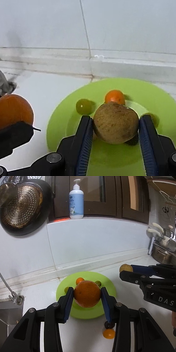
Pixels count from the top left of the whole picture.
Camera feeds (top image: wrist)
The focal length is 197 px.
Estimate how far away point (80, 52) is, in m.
0.430
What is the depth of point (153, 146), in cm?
8.4
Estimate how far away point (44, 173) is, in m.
0.065
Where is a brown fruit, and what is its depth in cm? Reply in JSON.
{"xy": [115, 122], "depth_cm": 11.1}
